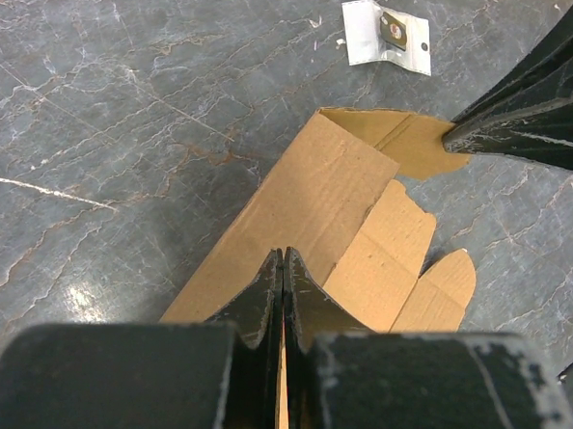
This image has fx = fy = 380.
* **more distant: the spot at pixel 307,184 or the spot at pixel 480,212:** the spot at pixel 480,212
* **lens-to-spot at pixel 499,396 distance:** 30 mm
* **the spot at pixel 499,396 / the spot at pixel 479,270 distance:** 336 mm
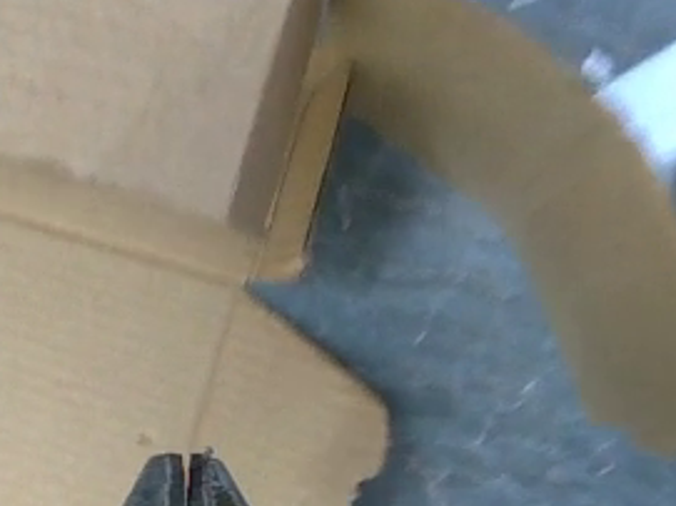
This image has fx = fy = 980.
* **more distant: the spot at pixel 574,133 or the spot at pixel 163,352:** the spot at pixel 163,352
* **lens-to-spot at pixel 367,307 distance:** 234 mm
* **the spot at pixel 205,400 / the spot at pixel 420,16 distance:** 108 mm
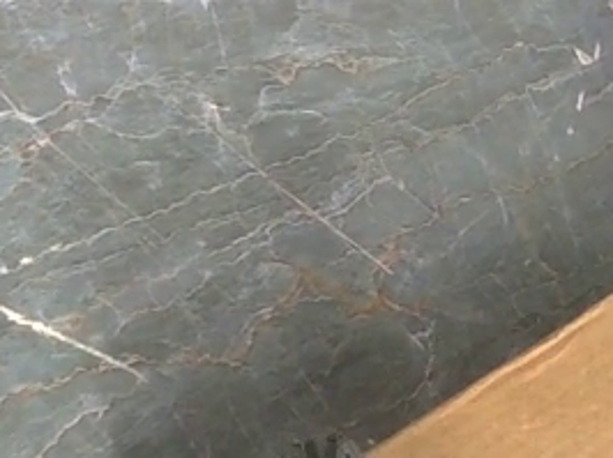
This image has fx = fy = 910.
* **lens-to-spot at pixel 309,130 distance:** 311 mm
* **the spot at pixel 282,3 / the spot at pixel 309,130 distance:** 45 mm
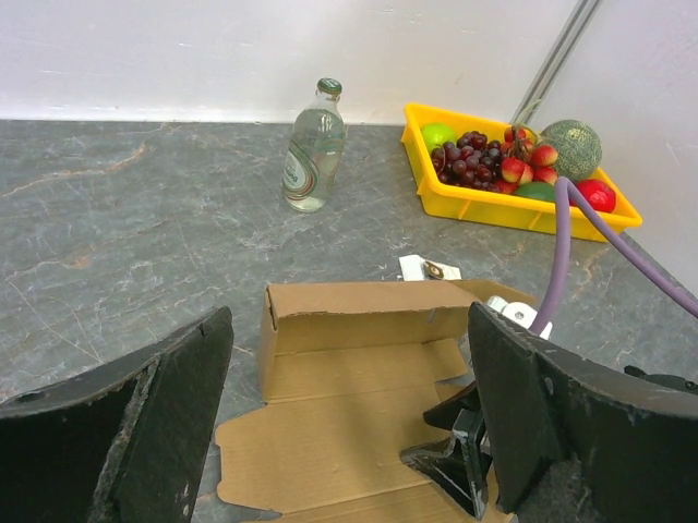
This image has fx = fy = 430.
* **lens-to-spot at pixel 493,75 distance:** 866 mm
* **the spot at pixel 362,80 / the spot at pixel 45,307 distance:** 594 mm
